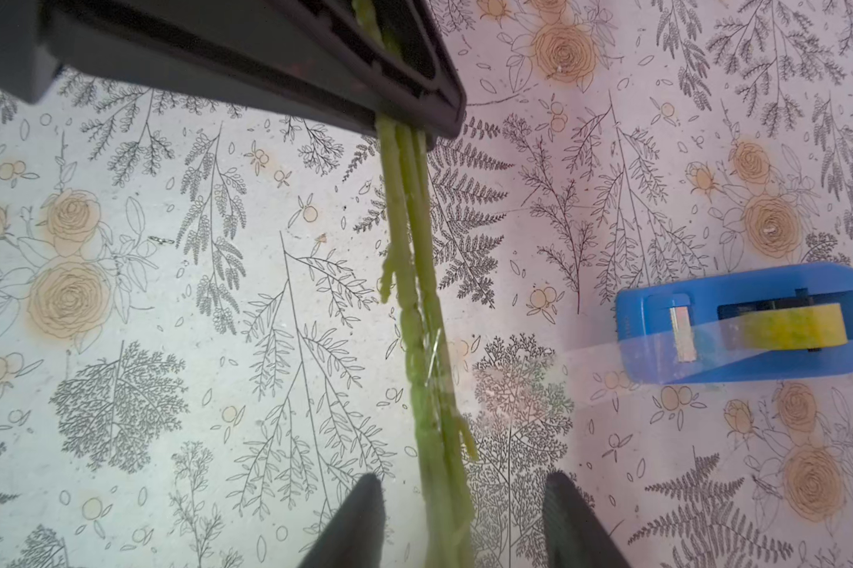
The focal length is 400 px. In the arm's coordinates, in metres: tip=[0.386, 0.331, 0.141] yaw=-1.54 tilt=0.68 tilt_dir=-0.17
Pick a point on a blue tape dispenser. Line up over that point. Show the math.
Blue tape dispenser: pixel (777, 322)
Where the gripper would land: (429, 422)
Gap right in the image ≈ 0.165 m
Gap up in the image ≈ 0.050 m
Image right, in the arm's axes = (cos(yaw), sin(yaw)) = (cos(-1.54), sin(-1.54)) = (0.031, -1.000)
Image up, in the arm's axes = (-sin(yaw), cos(yaw)) = (1.000, 0.031)
Move = gap right × image right + gap up × image up = 0.165 × (0.031, -1.000) + 0.050 × (1.000, 0.031) = (0.055, -0.163) m
Target = tip + move = (0.386, 0.331) + (0.055, -0.163) = (0.441, 0.168) m
Distance to move = √(0.055² + (-0.163)²) = 0.172 m
Lined up before the move (within 0.02 m)? 0.172 ≥ 0.02, so no
